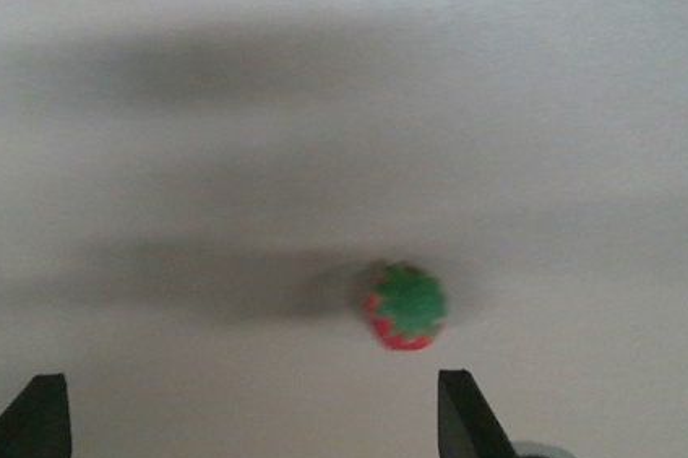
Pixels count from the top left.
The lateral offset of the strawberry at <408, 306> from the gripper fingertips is 2.2 inches to the right.
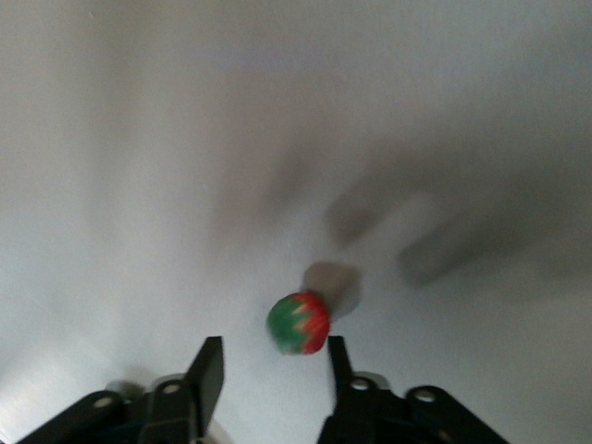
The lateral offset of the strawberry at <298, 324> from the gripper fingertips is 0.4 inches to the right.
